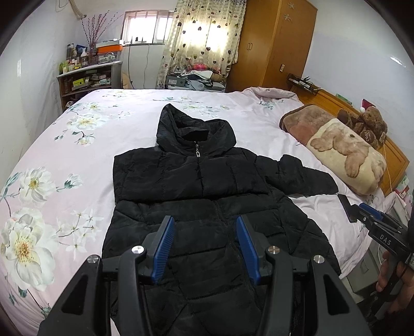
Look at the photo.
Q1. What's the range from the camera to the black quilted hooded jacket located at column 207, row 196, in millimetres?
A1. 369 millimetres, roughly.

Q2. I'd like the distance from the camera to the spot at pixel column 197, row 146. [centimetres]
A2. About 50.9 centimetres.

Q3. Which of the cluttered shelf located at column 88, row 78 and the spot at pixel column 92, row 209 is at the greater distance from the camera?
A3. The cluttered shelf located at column 88, row 78 is more distant.

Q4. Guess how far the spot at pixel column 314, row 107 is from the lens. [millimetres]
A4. It's 837 millimetres away.

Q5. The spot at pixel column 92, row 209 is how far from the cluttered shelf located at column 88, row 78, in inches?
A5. Around 68.6 inches, point to point.

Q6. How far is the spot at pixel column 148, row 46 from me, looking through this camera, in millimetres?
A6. 1339 millimetres from the camera.

